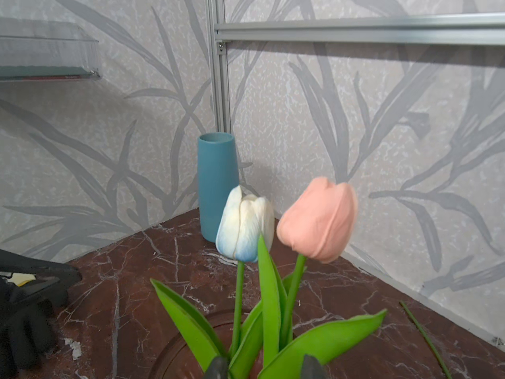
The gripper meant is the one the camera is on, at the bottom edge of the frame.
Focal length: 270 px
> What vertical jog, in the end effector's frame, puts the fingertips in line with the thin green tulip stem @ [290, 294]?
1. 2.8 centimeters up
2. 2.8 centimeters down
2.
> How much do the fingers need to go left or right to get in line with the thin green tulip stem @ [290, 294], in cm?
1.6 centimeters right.
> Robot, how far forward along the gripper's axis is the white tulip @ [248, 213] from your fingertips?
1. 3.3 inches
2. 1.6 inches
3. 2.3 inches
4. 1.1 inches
1.
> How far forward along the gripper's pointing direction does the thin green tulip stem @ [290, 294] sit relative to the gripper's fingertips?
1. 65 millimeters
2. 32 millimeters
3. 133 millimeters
1.
